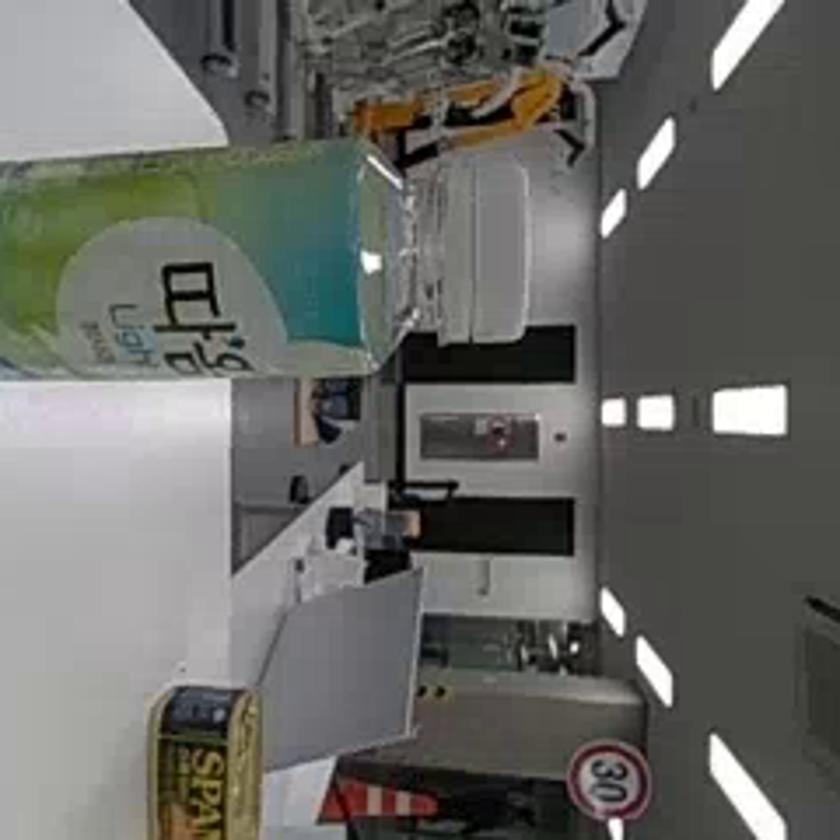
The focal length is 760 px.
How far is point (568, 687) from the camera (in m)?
7.931
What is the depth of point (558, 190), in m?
9.679
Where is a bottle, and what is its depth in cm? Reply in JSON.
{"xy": [78, 264], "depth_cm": 17.8}
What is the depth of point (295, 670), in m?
1.040
